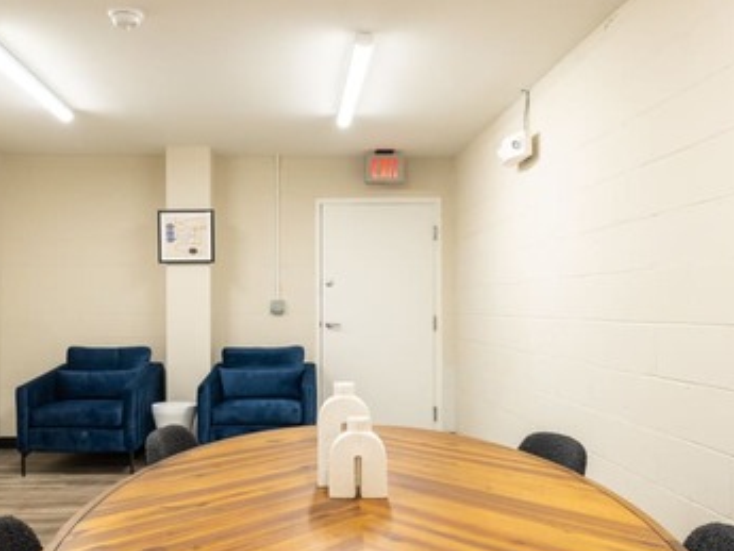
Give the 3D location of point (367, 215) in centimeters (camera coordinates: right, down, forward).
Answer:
(-2, -53, 559)

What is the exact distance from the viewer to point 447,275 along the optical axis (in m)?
5.62

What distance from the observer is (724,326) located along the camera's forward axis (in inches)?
83.2

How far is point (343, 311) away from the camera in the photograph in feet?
18.1

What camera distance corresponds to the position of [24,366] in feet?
16.9

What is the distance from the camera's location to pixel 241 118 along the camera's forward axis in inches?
171

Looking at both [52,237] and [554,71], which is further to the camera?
[52,237]

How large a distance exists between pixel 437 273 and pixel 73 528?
15.1 ft

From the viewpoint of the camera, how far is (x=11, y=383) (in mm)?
5100

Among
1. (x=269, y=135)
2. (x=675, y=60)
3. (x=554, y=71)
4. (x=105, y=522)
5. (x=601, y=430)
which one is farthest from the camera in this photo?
(x=269, y=135)

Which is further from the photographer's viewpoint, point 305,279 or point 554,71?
point 305,279

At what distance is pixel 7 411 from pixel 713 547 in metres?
5.46

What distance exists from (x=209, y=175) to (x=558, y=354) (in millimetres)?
3262

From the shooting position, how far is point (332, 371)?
5.49m

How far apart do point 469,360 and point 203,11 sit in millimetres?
3453

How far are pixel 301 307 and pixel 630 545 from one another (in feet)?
14.7

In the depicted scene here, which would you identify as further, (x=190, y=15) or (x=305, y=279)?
(x=305, y=279)

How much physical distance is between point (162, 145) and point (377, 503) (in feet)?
14.4

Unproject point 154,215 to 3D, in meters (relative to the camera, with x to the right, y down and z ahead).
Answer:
(-1.94, -0.53, 5.37)

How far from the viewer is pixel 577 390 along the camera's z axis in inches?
125

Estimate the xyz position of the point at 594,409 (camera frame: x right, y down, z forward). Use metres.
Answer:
(1.08, 0.65, 2.98)

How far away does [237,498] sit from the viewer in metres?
1.41

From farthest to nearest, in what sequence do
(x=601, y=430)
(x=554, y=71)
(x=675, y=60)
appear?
(x=554, y=71) → (x=601, y=430) → (x=675, y=60)
